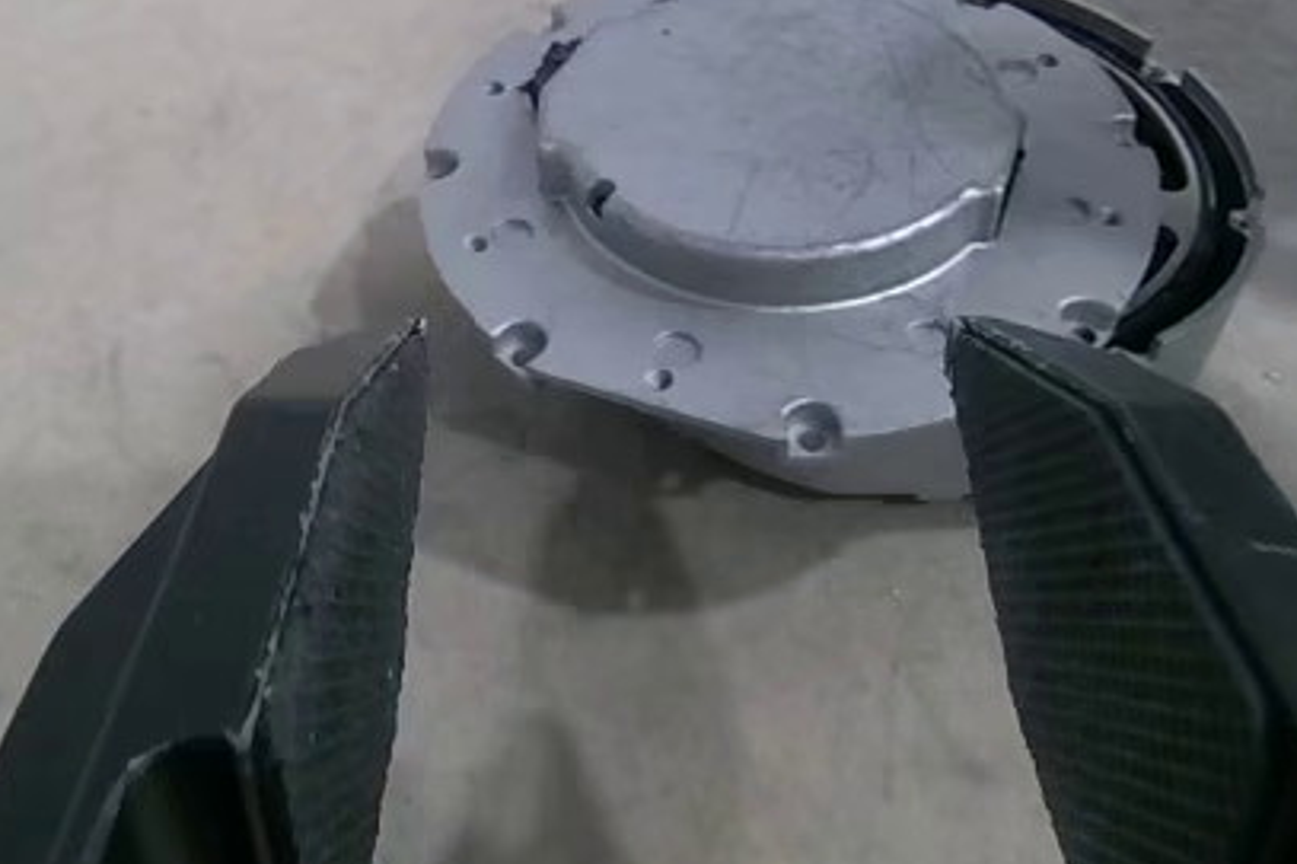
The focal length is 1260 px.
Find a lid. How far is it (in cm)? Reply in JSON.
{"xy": [785, 202], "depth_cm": 15.6}
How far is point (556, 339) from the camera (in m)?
0.163
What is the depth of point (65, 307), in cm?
21.2
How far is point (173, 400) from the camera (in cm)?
19.5
